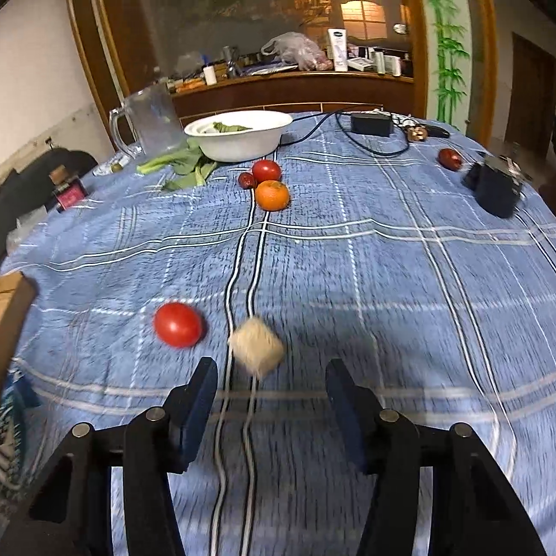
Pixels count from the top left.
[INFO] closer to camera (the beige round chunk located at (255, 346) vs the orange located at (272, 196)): the beige round chunk
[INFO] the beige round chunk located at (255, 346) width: 29 millimetres
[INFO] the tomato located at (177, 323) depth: 153 millimetres
